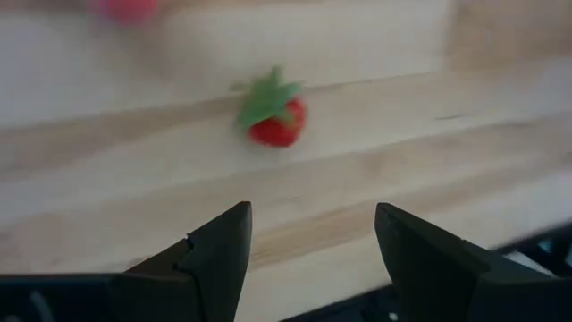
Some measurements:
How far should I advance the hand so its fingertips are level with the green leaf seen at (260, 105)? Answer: 7.2 cm.
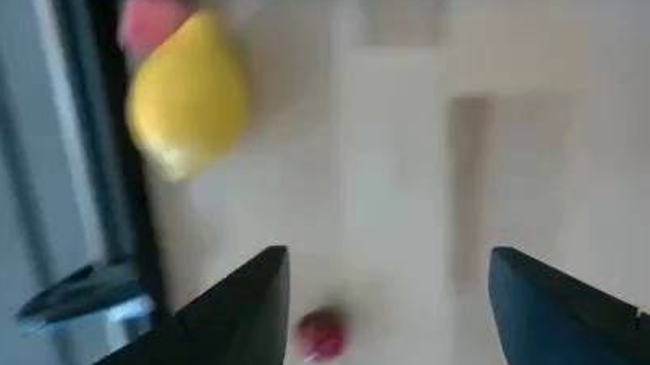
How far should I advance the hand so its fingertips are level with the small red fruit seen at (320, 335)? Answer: 9.8 cm.
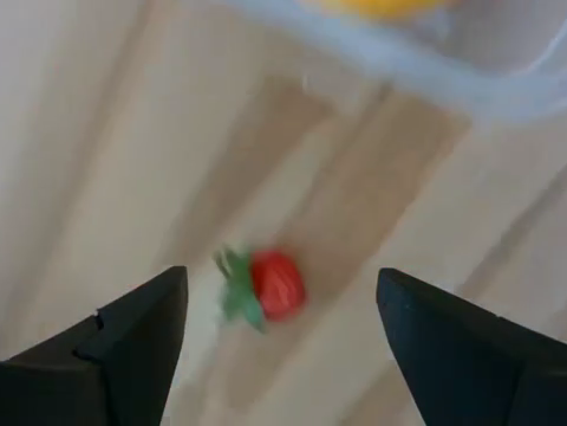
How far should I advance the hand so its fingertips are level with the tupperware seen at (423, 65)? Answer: 7.6 cm.
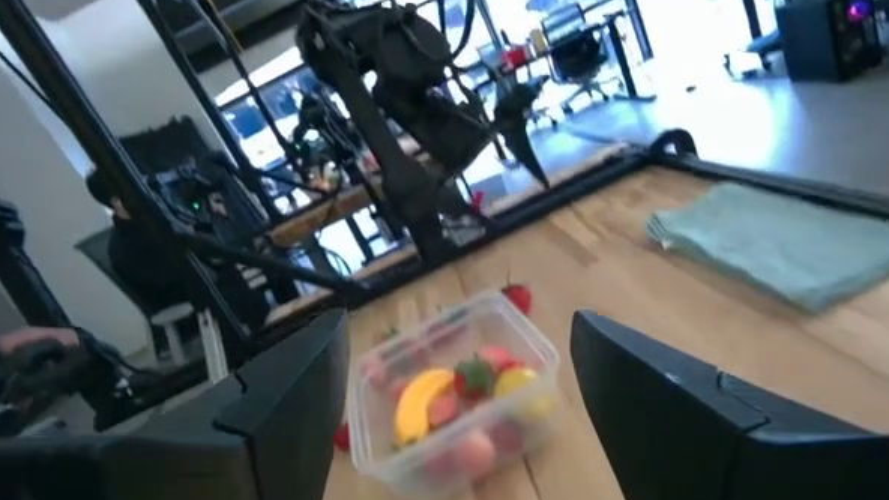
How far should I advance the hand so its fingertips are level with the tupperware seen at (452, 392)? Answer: 28.3 cm.
